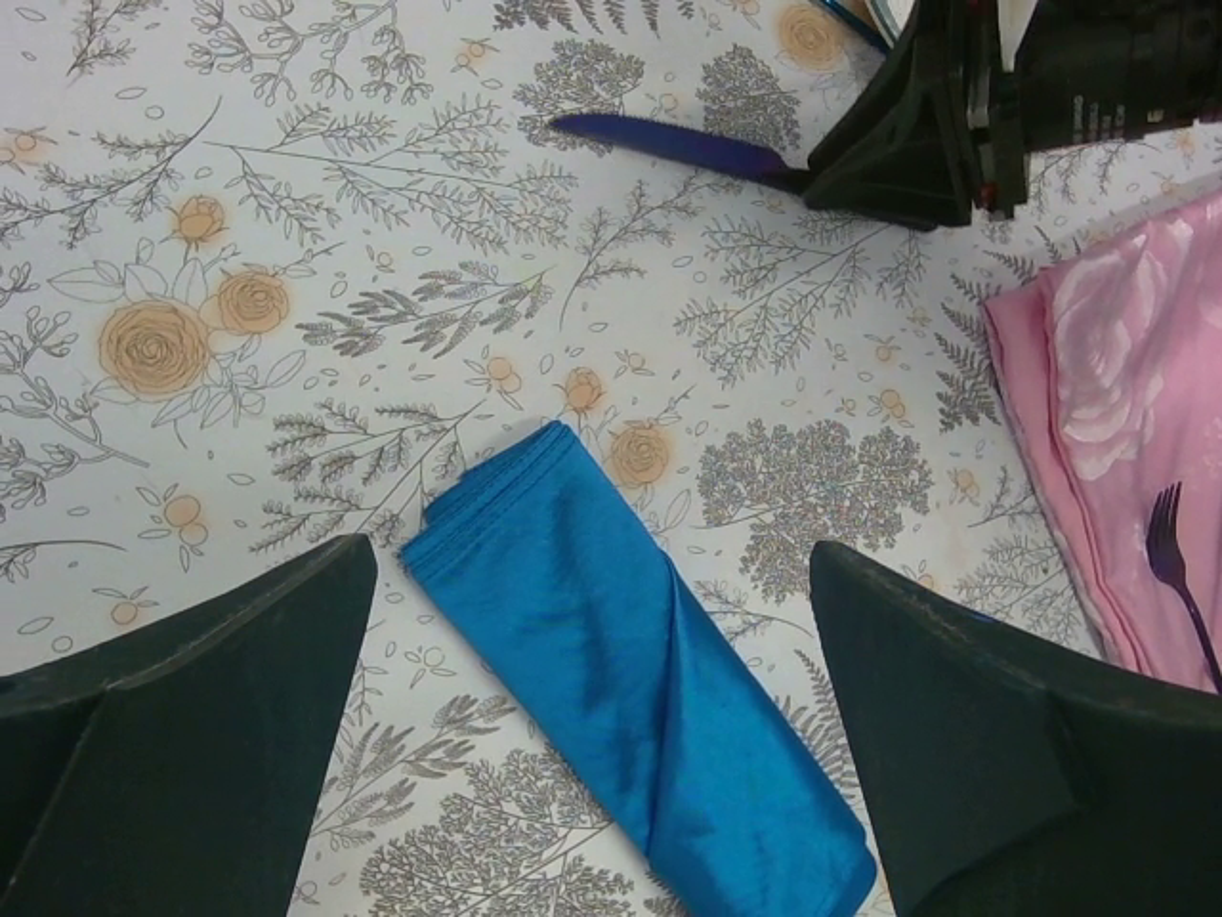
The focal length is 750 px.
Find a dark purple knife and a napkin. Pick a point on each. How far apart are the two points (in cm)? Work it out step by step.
Dark purple knife: pixel (745, 161), depth ≈ 37.7 cm
Napkin: pixel (531, 553), depth ≈ 30.9 cm
Offset in the image plane ≈ 21.5 cm
Depth offset = 37.7 - 30.9 = 6.8 cm
Distance = √(offset in the image plane² + depth offset²) = √(21.5² + 6.8²) = 22.5 cm
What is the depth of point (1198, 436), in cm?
43.3
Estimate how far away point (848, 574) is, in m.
0.128
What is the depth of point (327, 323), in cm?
31.2
